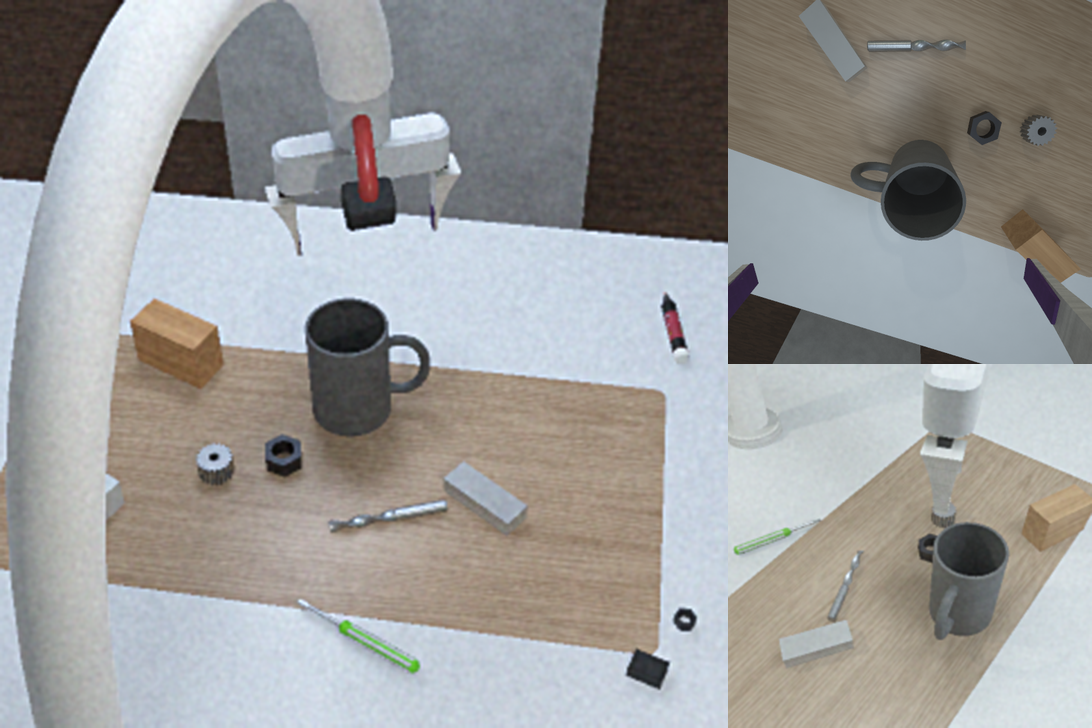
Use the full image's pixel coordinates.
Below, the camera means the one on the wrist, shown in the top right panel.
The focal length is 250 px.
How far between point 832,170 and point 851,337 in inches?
49.36

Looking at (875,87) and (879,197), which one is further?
(879,197)

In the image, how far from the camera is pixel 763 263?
36.8cm

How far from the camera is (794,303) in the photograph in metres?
0.39

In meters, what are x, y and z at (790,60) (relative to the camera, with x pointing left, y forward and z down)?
(0.131, 0.275, -0.133)

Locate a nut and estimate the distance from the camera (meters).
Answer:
(992, 130), 0.287 meters

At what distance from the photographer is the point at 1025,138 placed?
0.962 feet

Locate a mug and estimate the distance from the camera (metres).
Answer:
[917, 191], 0.321 metres

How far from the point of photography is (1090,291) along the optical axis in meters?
0.38

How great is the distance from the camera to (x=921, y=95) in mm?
285

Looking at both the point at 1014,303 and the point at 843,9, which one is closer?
the point at 843,9

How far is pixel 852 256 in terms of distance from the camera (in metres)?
0.36

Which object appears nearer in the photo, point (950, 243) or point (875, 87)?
point (875, 87)

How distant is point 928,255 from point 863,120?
0.21 meters

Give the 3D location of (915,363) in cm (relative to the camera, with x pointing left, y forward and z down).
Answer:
(-2.8, 126.5, 91.9)

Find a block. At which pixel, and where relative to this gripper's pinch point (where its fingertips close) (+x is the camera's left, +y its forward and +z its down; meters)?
(832,40), offset (0.070, 0.152, -0.179)

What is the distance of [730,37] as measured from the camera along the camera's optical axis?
0.27 m

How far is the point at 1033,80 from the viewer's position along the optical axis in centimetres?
27.8

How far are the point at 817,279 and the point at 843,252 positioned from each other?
0.07m

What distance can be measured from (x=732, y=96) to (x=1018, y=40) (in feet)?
1.07

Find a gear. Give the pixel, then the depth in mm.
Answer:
(1033, 127), 275 mm
